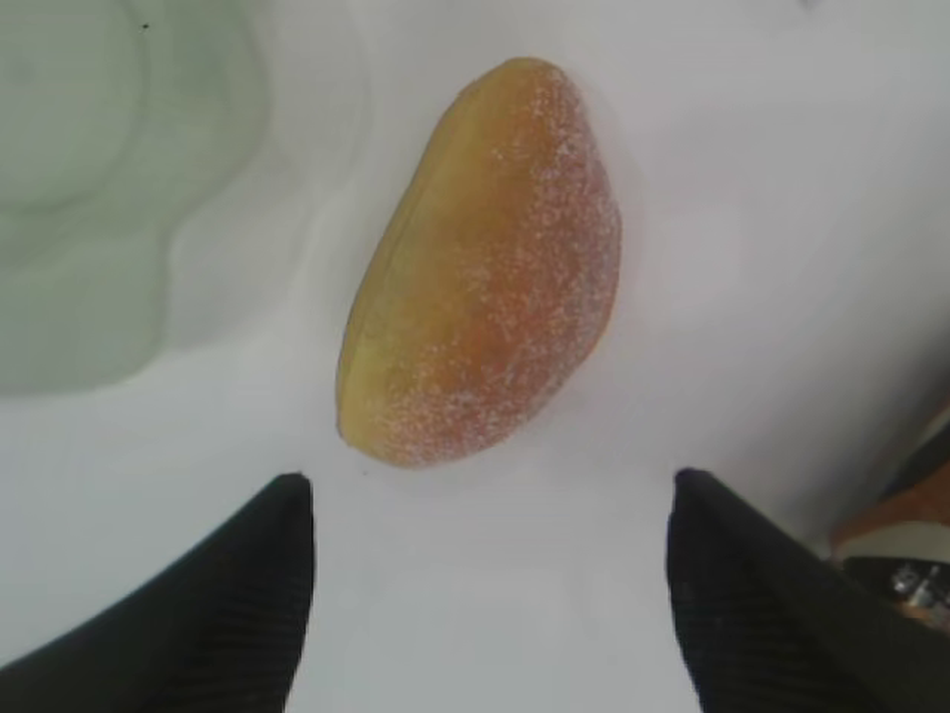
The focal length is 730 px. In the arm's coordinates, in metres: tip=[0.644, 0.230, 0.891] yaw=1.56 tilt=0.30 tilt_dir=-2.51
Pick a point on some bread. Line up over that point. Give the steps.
Bread: at (490, 268)
Going straight down, the gripper lands at: (535, 421)
Gap right in the picture: about -0.010 m
Gap up in the picture: about 0.040 m
Picture right, in the arm's axes = (cos(yaw), sin(yaw)) = (cos(1.56), sin(1.56)) = (0.011, 1.000)
Picture up, in the arm's axes = (-sin(yaw), cos(yaw)) = (-1.000, 0.011)
Move = gap right * picture right + gap up * picture up = -0.010 * (0.011, 1.000) + 0.040 * (-1.000, 0.011) = (-0.040, -0.010) m
New position = tip + move = (0.644, 0.230) + (-0.040, -0.010) = (0.604, 0.220) m
Length of the move = sqrt((-0.040)^2 + (-0.010)^2) = 0.041 m
Lined up to begin with (within 0.02 m)? 0.041 >= 0.02, so no
